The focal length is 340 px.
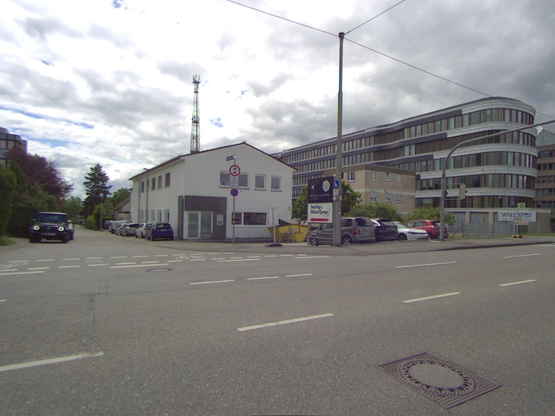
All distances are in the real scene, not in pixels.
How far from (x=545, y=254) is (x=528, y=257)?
6.36 ft

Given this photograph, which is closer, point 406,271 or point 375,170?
point 406,271

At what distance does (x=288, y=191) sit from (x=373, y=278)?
86.7ft

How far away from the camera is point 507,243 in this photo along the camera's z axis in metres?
19.4

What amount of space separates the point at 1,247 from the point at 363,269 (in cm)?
1558

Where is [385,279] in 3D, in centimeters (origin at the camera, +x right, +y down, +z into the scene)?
(253, 160, 788)

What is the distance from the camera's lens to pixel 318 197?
18.0 metres

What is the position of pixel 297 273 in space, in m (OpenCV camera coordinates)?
(0.52, 1.58, 8.52)

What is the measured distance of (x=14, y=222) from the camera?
26.5m

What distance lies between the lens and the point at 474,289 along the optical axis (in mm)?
6599

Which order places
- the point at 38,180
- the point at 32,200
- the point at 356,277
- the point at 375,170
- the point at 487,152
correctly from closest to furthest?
1. the point at 356,277
2. the point at 32,200
3. the point at 38,180
4. the point at 375,170
5. the point at 487,152

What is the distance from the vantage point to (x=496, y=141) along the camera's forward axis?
5438cm

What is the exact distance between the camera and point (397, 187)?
166 ft

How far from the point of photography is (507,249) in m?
15.7

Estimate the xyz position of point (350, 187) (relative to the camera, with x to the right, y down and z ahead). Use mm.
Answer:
(8581, -2357, 40051)

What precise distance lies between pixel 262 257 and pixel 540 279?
26.0 ft

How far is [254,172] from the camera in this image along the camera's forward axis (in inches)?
1271

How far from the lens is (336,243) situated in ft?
54.2

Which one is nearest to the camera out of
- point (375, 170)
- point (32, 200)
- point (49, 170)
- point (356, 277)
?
point (356, 277)

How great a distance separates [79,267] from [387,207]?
29.0 m

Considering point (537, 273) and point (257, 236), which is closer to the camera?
point (537, 273)

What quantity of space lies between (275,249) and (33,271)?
27.0ft

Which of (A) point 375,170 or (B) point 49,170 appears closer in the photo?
(B) point 49,170
